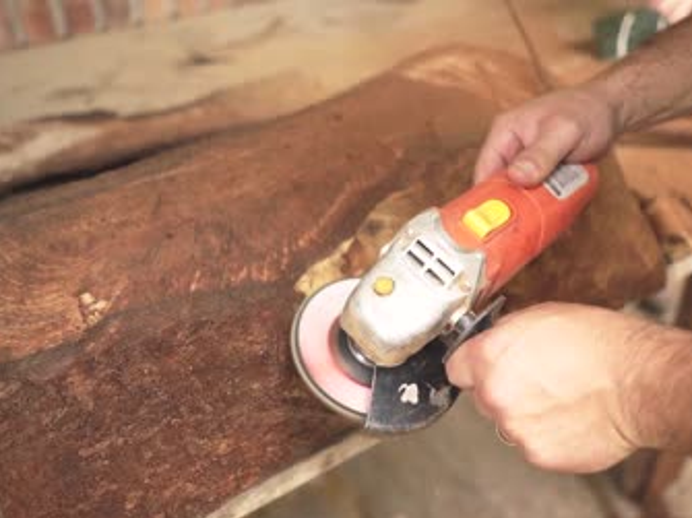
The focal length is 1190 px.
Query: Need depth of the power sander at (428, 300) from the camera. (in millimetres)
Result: 774 mm
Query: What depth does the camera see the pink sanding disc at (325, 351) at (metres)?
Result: 0.846 m
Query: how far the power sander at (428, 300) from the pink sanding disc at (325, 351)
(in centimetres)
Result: 10.8 cm
